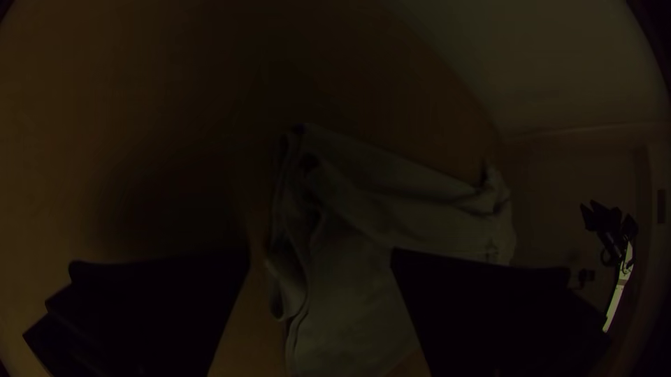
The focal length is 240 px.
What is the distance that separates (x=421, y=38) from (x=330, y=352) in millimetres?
395

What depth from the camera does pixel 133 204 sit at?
8.1 cm

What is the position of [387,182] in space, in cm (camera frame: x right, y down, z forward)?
(5.0, -0.7, 17.6)

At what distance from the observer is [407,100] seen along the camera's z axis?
8.80 inches

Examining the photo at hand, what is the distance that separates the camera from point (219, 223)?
0.106 meters

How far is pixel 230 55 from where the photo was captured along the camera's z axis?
0.112 meters

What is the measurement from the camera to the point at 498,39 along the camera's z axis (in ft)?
0.930

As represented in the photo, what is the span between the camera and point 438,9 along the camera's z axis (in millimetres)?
252

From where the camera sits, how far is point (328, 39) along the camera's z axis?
6.33 inches

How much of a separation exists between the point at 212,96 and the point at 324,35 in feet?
0.347

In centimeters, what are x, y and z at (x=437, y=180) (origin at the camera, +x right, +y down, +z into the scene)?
(12.1, -1.1, 23.0)

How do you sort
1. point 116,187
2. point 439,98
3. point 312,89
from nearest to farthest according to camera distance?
point 116,187 < point 312,89 < point 439,98

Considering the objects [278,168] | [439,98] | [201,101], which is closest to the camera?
[201,101]

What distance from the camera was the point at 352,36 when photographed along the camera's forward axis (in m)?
0.180

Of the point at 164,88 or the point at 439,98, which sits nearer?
the point at 164,88

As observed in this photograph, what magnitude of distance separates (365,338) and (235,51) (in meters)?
0.208

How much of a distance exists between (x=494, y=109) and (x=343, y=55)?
0.752 metres

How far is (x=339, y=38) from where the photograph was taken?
0.169 metres

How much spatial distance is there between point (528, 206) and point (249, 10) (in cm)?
116.5

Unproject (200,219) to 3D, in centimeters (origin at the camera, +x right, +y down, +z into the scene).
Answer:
(-5.5, 1.3, 10.1)

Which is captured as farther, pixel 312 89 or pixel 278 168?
pixel 312 89

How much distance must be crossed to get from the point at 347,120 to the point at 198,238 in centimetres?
12.3

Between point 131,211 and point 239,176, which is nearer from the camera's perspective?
point 131,211
